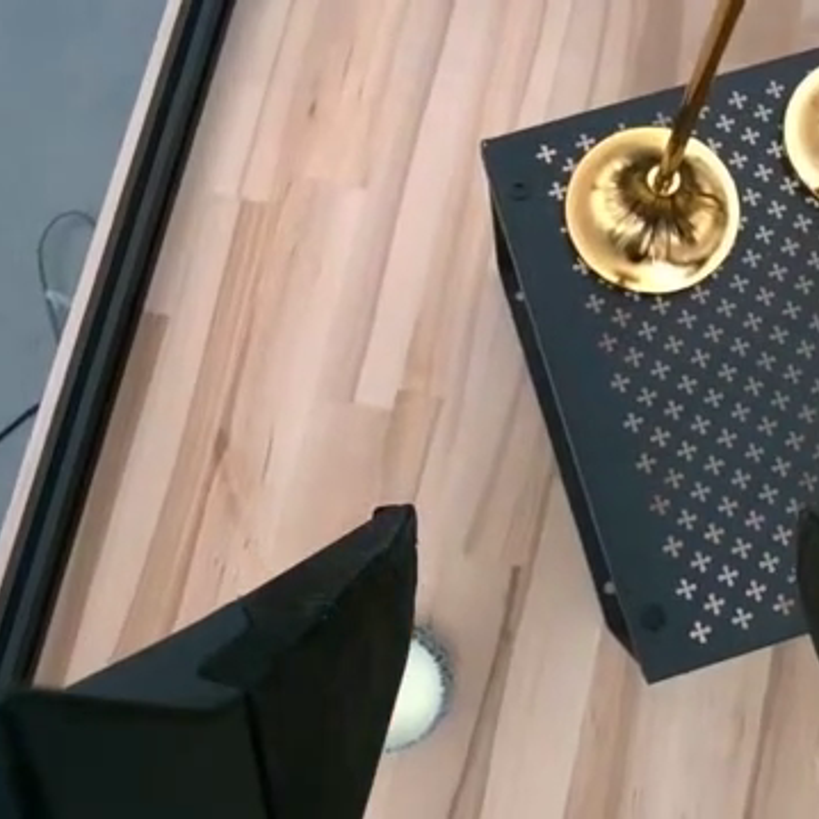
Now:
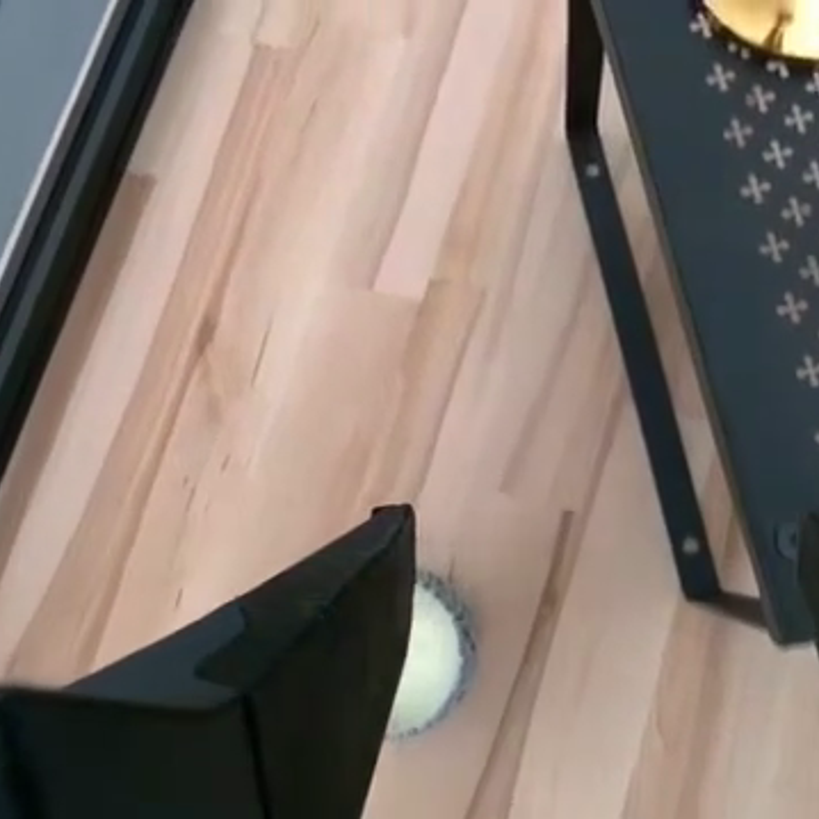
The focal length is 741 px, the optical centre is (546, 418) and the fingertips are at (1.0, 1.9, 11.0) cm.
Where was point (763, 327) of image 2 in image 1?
[626, 477]
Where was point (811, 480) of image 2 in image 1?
[659, 576]
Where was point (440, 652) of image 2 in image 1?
[426, 684]
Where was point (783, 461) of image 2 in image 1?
[641, 565]
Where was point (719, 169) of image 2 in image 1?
[595, 369]
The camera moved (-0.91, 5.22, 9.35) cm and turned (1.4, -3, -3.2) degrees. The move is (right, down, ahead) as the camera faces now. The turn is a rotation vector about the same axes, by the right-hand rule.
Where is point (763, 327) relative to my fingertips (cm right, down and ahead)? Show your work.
Same point in image 1: (626, 477)
Lens distortion: small
Without the rotation = (626, 477) rotated by (-1.4, 3, 3.2) degrees = (662, 501)
Parallax in y = 501 - 327 = 174 px
Pixels from centre = 501 - 418 = 83 px
Depth = (focal length · move down - pixels from centre · move ahead) / parallax = (741 · 5.22 - 83 · 9.35) / 174 = (3868.02 - 776.05) / 174 = 3091.97 / 174 = 17.8 cm
Right of the camera = (x - centre x) · depth / focal length = (763 - 546) · 17.8 / 741 = 5.2 cm
Down from the camera = (y - centre y) · depth / focal length = (327 - 418) · 17.8 / 741 = -2.2 cm
Offset = (right, down, depth) - fingertips = (5.2, -2.2, 17.8) - (1.0, 1.9, 11.0) = (4.2, -4.1, 6.8) cm
Between the fingers? no
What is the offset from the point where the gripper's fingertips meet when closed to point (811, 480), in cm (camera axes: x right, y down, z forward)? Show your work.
Same point in image 1: (659, 576)
Lens distortion: small
Without the rotation = (659, 576) rotated by (-1.4, 3, 3.2) degrees = (690, 604)
Parallax in y = 604 - 480 = 124 px
Pixels from centre = 604 - 418 = 186 px
Depth = (focal length · move down - pixels from centre · move ahead) / parallax = (741 · 5.22 - 186 · 9.35) / 124 = (3868.02 - 1739.1) / 124 = 2128.92 / 124 = 17.2 cm
Right of the camera = (x - centre x) · depth / focal length = (811 - 546) · 17.2 / 741 = 6.2 cm
Down from the camera = (y - centre y) · depth / focal length = (480 - 418) · 17.2 / 741 = 1.4 cm
Offset = (right, down, depth) - fingertips = (6.2, 1.4, 17.2) - (1.0, 1.9, 11.0) = (5.2, -0.5, 6.2) cm
Between the fingers? no
